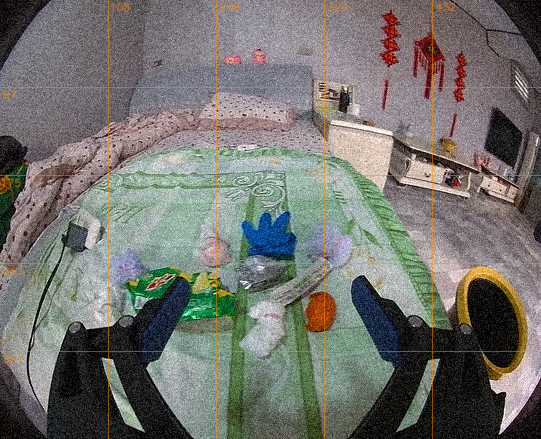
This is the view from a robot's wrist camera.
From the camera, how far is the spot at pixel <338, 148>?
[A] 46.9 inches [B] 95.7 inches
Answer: A
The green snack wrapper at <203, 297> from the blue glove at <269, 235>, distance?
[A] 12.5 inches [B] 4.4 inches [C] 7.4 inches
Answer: C
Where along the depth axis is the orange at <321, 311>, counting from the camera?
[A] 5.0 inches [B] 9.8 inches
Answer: B
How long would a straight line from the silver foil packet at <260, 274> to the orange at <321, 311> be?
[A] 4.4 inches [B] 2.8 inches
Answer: A
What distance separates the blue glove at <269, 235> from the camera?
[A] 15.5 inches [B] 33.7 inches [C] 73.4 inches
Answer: A
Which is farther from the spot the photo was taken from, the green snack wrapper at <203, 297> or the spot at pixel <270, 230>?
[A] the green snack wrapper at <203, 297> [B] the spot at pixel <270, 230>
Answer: B
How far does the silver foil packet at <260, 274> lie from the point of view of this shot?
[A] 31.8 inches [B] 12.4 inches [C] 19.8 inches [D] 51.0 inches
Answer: B
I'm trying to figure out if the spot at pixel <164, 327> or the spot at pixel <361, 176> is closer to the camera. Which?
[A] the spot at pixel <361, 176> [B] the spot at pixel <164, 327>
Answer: B
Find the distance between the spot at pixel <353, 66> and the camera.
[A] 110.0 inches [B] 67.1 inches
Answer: B
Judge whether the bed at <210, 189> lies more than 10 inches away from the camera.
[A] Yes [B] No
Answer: A
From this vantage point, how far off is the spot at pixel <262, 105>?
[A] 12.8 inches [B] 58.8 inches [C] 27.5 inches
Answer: B
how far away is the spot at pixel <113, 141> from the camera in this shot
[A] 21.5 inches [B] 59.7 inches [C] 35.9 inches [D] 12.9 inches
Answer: C
